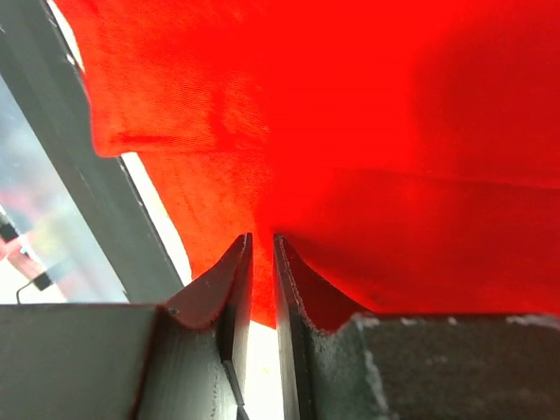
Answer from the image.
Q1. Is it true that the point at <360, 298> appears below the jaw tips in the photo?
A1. Yes

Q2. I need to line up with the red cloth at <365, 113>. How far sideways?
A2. Right by 3.0cm

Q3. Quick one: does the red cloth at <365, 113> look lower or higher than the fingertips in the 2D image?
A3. Higher

